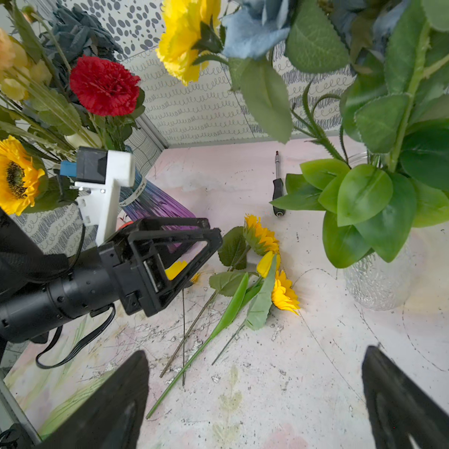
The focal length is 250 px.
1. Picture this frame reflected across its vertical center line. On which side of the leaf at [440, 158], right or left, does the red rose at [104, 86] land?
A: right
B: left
A
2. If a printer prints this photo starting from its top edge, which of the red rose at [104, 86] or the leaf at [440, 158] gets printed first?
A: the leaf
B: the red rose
B
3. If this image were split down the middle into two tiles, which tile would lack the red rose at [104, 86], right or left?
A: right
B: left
A
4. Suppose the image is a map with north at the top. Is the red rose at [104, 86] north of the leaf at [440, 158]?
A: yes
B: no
A
